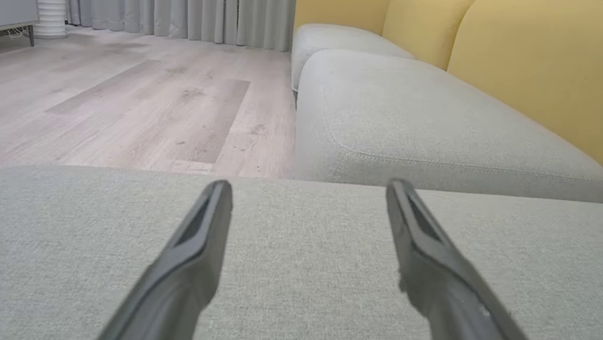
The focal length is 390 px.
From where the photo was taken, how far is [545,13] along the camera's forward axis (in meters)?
1.028

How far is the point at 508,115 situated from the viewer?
2.846 feet

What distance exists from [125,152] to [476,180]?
1.087 meters

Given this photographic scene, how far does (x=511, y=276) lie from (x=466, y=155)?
15.71 inches

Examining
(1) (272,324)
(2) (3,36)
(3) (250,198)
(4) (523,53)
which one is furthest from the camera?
(2) (3,36)

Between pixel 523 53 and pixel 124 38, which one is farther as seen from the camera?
pixel 124 38

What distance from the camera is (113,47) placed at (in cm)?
282.4

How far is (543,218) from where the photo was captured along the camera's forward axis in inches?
16.05

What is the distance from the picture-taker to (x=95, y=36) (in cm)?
314.6

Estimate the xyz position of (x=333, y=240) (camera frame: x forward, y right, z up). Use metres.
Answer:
(0.319, 0.026, -0.058)

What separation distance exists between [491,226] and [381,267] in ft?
0.493

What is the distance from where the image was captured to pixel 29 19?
2.402m

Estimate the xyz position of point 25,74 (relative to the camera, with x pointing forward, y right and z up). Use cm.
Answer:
(194.1, -140.5, 48.8)

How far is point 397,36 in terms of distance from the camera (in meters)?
2.305

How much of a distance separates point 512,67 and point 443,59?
21.34 inches

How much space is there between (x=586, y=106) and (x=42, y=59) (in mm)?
2636

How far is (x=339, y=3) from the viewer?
275.6 cm

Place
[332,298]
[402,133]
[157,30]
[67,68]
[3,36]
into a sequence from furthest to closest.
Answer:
[157,30]
[3,36]
[67,68]
[402,133]
[332,298]

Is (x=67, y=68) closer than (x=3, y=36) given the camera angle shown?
Yes

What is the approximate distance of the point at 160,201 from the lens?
1.184 ft

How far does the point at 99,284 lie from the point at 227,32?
11.819ft

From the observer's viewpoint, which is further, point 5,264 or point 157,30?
point 157,30

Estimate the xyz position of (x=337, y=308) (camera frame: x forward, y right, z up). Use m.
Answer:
(0.250, 0.023, -0.089)
